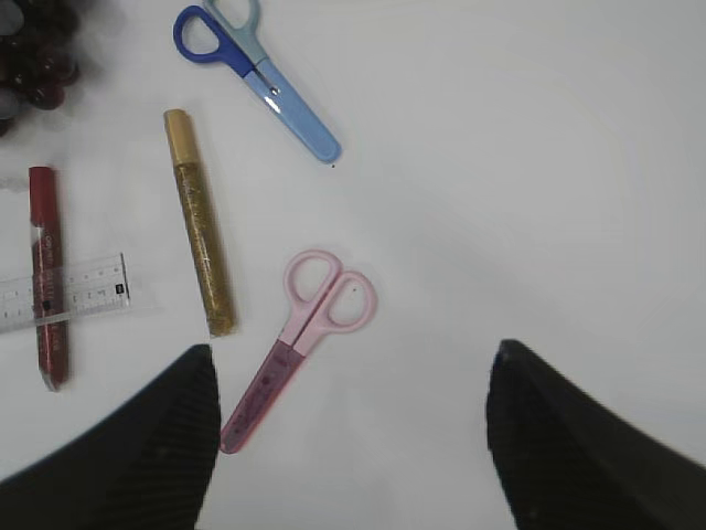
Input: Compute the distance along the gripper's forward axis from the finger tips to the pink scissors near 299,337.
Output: 5.9 in
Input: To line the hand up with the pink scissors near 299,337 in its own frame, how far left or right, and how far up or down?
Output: Left 1.0 in, down 3.8 in
